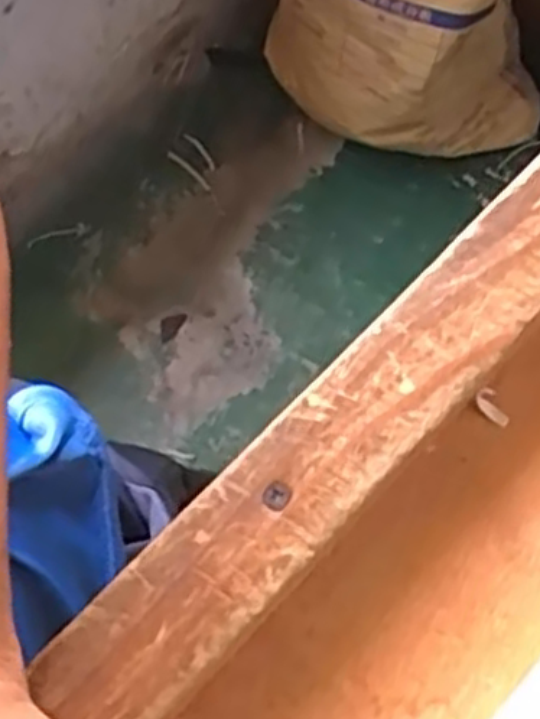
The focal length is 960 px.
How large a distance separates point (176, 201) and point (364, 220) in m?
0.286

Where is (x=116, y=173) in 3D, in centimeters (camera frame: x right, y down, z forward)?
(-23.3, -28.3, 144.6)

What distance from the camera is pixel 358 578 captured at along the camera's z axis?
325mm

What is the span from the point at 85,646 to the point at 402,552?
0.354 feet

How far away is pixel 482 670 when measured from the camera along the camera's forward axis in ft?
1.040

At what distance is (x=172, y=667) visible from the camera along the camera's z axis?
0.282m

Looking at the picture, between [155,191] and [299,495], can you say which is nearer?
[299,495]

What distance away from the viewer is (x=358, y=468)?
0.296 meters

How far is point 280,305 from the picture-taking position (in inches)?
55.42

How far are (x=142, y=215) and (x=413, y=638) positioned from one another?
119.7 centimetres

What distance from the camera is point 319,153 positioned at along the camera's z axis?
1.467m

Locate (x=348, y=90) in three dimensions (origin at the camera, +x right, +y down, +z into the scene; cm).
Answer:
(10.9, -37.4, 130.7)

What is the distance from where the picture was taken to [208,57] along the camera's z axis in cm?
148.4

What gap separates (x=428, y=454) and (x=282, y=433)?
0.217 feet

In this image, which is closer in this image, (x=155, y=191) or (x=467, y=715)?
(x=467, y=715)

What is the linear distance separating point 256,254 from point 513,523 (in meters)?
1.127

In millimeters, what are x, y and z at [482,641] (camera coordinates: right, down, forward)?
(70, 92, 320)

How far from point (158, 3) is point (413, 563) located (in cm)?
113.5

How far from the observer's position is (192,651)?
11.13 inches

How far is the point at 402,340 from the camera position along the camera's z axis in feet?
1.008
